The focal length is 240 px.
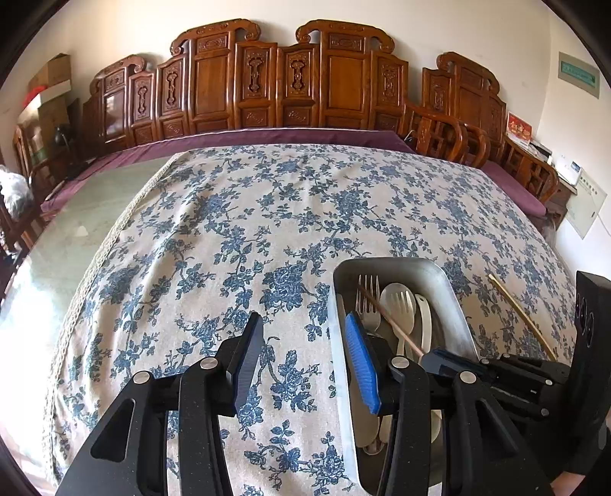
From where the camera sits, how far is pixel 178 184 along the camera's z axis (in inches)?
16.73

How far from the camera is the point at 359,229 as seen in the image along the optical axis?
0.337 metres

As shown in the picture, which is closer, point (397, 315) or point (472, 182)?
point (397, 315)

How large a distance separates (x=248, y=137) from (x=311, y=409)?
1.067 meters

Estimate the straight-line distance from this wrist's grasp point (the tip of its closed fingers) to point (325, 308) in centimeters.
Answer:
11.9

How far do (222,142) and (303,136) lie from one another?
365 mm

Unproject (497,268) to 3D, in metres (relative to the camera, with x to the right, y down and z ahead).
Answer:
(0.322, 0.015, 0.295)

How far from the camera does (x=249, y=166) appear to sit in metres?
0.473

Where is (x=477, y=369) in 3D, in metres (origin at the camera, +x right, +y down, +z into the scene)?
(0.122, 0.078, 0.120)

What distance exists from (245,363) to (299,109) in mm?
1250

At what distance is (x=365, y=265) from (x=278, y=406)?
0.157 meters

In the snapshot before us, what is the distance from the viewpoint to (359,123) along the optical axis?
107.5 cm

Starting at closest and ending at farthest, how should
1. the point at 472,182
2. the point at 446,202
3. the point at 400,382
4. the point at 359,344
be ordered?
1. the point at 400,382
2. the point at 359,344
3. the point at 446,202
4. the point at 472,182

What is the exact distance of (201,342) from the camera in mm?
210

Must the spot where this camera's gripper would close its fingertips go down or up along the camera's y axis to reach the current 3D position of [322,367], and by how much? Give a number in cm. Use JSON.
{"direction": "down", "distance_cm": 6.5}

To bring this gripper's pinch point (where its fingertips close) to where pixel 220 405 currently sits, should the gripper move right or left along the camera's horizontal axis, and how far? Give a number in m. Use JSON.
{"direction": "left", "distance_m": 0.029}

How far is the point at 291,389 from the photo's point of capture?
0.608 ft

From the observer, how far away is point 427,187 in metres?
0.452

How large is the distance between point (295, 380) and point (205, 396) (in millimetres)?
147

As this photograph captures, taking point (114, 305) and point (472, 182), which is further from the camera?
point (472, 182)

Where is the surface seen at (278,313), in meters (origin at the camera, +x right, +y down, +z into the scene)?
(-0.028, 0.056, 0.241)

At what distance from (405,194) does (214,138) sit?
94.5 cm

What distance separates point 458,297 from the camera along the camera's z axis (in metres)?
0.256

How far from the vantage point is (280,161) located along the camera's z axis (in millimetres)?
490

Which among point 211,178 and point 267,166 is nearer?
point 211,178

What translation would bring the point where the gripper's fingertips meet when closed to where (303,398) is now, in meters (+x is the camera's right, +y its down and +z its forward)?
(-0.001, 0.087, 0.049)

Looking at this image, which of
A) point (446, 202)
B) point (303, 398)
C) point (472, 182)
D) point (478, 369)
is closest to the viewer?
point (478, 369)
